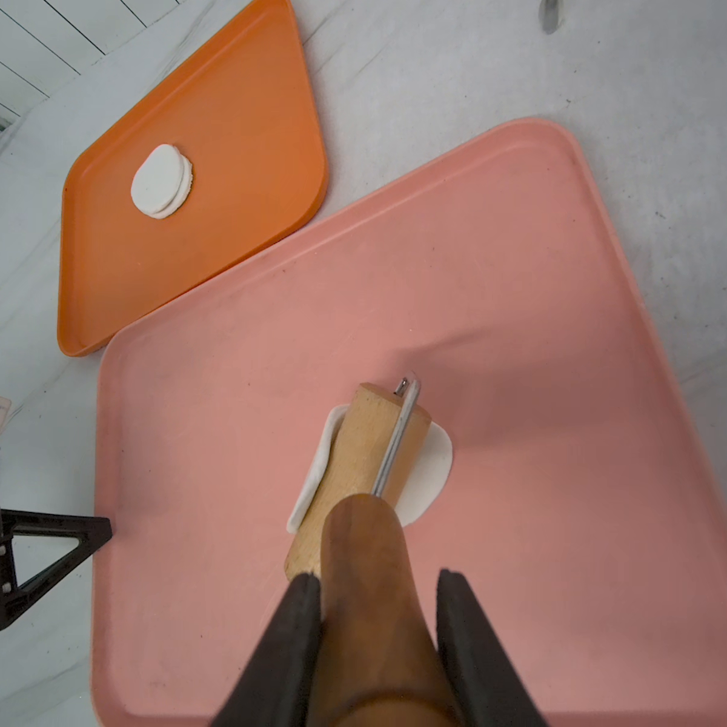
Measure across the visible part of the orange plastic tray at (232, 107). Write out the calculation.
Physical size ≈ 29.7 cm
Edges: (58, 305), (310, 84)
Size in pixels = √((310 − 58)² + (305 − 84)²) = 335 px
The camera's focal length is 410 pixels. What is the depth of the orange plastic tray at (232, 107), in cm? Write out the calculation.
Distance = focal length × physical size ÷ size in pixels = 410 × 29.7 ÷ 335 = 36.3 cm
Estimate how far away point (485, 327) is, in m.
0.210
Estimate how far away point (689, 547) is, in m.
0.159
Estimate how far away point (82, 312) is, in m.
0.375
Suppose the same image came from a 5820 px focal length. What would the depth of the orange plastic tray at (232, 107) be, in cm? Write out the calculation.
Distance = focal length × physical size ÷ size in pixels = 5820 × 29.7 ÷ 335 = 516.0 cm
